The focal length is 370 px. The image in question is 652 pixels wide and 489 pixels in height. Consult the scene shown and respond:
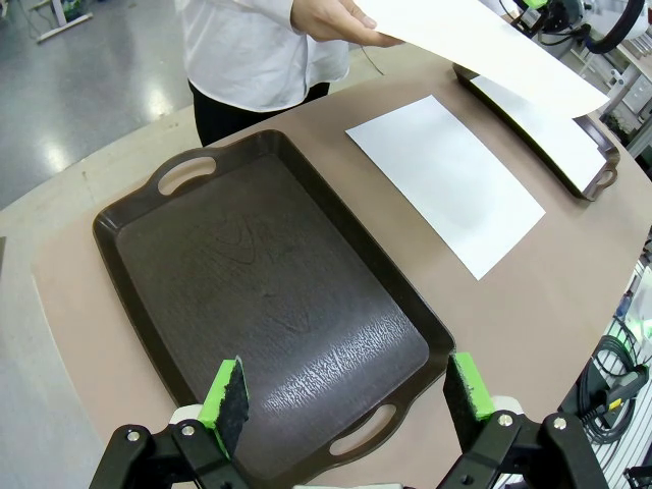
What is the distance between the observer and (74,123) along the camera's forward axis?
1.56 m

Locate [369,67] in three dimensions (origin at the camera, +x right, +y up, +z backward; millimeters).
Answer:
(263, 1096, -2022)

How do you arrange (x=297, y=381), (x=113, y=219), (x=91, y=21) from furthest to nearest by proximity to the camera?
(x=91, y=21)
(x=113, y=219)
(x=297, y=381)

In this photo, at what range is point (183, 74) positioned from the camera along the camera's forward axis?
5.915ft

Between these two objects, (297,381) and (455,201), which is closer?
(297,381)

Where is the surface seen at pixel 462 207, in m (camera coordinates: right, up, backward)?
(0.203, 0.064, -0.521)

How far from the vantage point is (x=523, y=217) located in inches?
21.09

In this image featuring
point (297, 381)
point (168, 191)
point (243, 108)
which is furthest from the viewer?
point (243, 108)

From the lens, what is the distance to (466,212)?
519 millimetres

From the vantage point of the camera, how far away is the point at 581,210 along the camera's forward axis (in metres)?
0.57

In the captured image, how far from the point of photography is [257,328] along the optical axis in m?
0.40

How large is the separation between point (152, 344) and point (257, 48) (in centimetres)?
47.8

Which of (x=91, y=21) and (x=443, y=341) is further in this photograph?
(x=91, y=21)

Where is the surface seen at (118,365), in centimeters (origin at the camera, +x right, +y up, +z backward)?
(-23.7, -13.2, -36.2)

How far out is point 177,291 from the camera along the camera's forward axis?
0.40 m

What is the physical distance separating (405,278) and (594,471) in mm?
365

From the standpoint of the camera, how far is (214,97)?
0.64 meters

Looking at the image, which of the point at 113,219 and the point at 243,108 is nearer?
the point at 113,219

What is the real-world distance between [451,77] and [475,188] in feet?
0.93

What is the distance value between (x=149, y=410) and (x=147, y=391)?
0.02m

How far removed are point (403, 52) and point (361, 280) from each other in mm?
2229

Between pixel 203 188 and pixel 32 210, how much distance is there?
1484 millimetres

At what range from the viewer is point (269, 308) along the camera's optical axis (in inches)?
16.18
